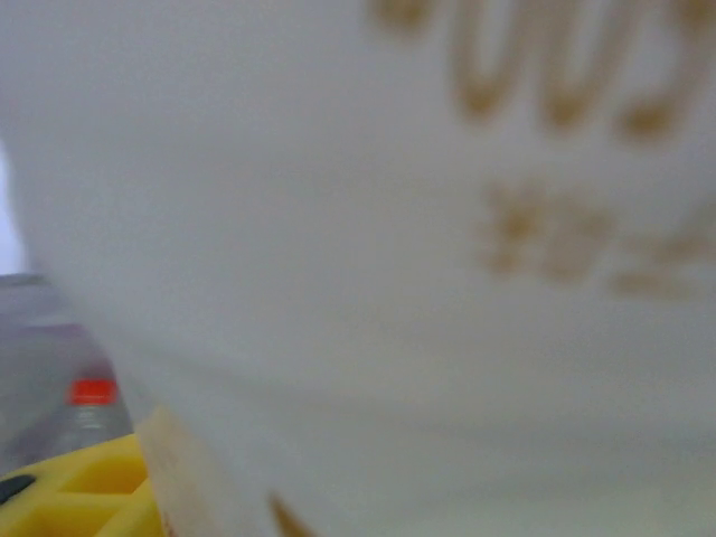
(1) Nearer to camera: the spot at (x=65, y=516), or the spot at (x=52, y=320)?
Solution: The spot at (x=65, y=516)
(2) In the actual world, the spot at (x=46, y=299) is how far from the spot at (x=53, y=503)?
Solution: 0.264 m
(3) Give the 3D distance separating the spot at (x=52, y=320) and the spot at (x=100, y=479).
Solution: 0.268 m
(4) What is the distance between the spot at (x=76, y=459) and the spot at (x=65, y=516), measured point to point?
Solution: 0.016 m
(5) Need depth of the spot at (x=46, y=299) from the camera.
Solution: 0.271 m
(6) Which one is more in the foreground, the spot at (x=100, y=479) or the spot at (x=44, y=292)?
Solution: The spot at (x=100, y=479)
